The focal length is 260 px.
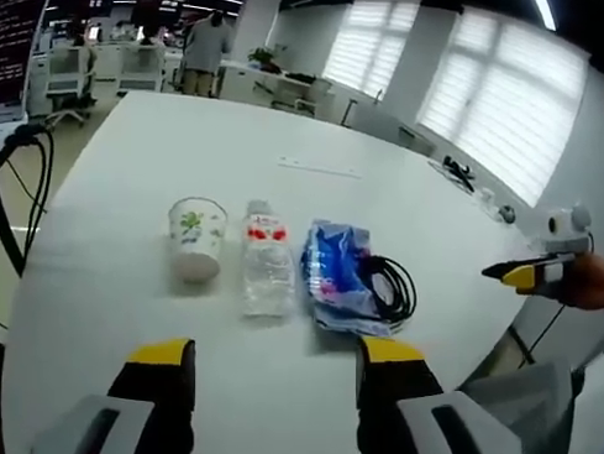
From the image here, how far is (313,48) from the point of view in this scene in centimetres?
463.6

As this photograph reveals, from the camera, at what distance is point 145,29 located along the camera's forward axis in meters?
1.89

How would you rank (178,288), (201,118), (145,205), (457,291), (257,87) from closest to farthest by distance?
1. (178,288)
2. (145,205)
3. (457,291)
4. (201,118)
5. (257,87)

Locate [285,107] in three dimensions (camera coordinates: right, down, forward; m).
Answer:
(-0.191, -1.630, 3.304)

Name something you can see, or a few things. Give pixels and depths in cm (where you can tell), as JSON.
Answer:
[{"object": "clear plastic bottle", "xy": [266, 259]}, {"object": "paper cup", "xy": [198, 238], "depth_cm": 25.5}, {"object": "white worktop", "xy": [242, 141], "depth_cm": 66.1}, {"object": "blue packet", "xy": [339, 277], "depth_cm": 32.9}, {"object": "coiled black cable", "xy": [390, 283]}]

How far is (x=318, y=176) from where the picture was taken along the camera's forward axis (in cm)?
64.3

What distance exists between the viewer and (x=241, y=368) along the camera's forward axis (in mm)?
220

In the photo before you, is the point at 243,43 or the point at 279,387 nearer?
the point at 279,387

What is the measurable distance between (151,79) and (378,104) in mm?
2958

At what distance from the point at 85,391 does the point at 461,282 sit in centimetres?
65.4

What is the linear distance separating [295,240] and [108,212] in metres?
0.29

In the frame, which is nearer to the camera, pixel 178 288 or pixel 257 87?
pixel 178 288

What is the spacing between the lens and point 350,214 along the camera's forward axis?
1.778 feet

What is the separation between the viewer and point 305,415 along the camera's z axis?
20.2 cm

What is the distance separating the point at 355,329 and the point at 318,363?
55 mm

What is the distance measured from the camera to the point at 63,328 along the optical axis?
16.0cm

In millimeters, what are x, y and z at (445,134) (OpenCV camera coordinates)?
(1653, -1033, 2526)

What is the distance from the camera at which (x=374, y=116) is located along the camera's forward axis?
6.558ft
